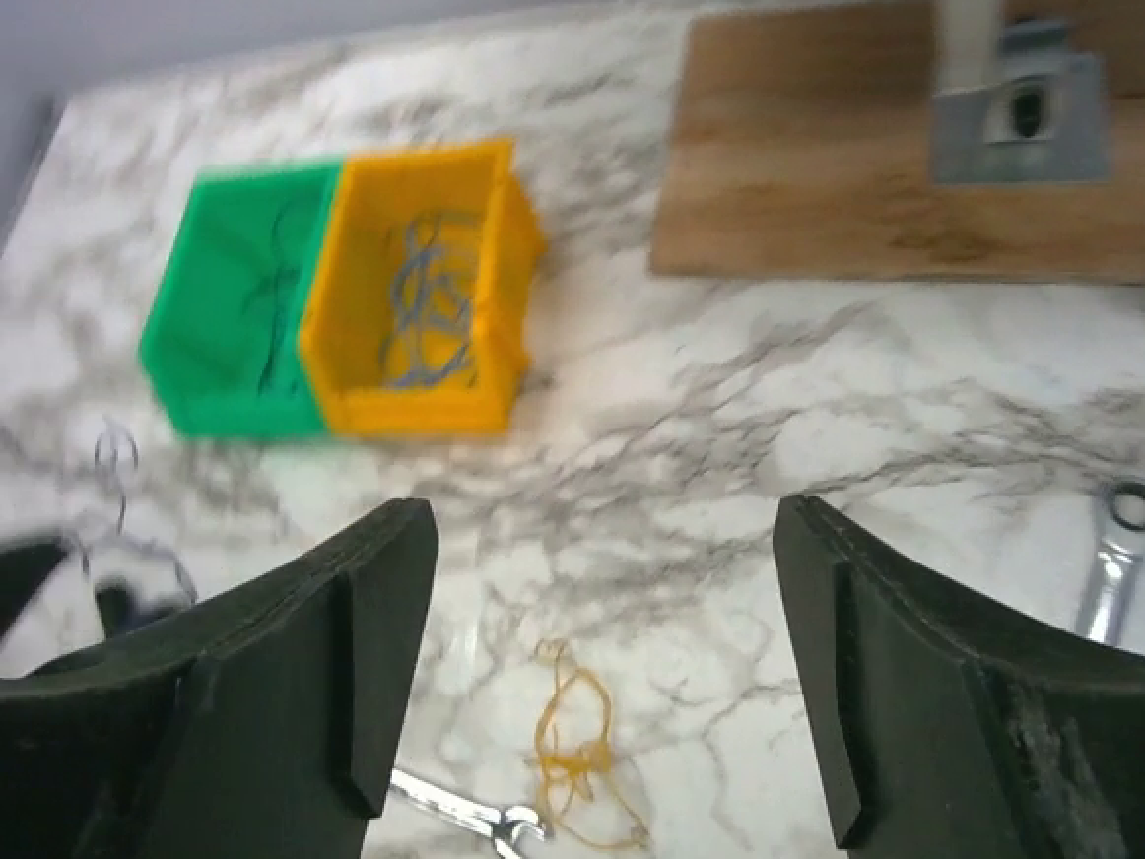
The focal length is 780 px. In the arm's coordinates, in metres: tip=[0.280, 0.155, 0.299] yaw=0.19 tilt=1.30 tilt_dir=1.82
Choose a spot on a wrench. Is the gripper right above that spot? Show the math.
Wrench: pixel (487, 822)
Spot straight below the gripper: (755, 671)
Gap right in the image: about -0.146 m
Gap up in the image: about -0.072 m
Image right, in the arm's axes = (cos(yaw), sin(yaw)) = (cos(0.19), sin(0.19)) = (0.982, 0.189)
Image up, in the arm's axes = (-sin(yaw), cos(yaw)) = (-0.189, 0.982)
Move = gap right * image right + gap up * image up = -0.146 * (0.982, 0.189) + (-0.072) * (-0.189, 0.982) = (-0.130, -0.098) m
Goal = tip + move = (0.280, 0.155) + (-0.130, -0.098) = (0.150, 0.057) m
Length of the move = sqrt((-0.130)^2 + (-0.098)^2) = 0.163 m
Lined up (within 0.02 m)? 0.163 >= 0.02, so no
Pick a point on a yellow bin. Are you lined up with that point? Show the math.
Yellow bin: pixel (401, 361)
Spot straight below the gripper: (755, 671)
Gap right in the image: about -0.224 m
Gap up in the image: about 0.209 m
Image right, in the arm's axes = (cos(yaw), sin(yaw)) = (cos(0.19), sin(0.19)) = (0.982, 0.189)
Image up, in the arm's axes = (-sin(yaw), cos(yaw)) = (-0.189, 0.982)
Move = gap right * image right + gap up * image up = -0.224 * (0.982, 0.189) + 0.209 * (-0.189, 0.982) = (-0.259, 0.163) m
Goal = tip + move = (0.280, 0.155) + (-0.259, 0.163) = (0.021, 0.318) m
Length of the move = sqrt((-0.259)^2 + 0.163^2) = 0.306 m
Lined up (within 0.02 m)? 0.306 >= 0.02, so no
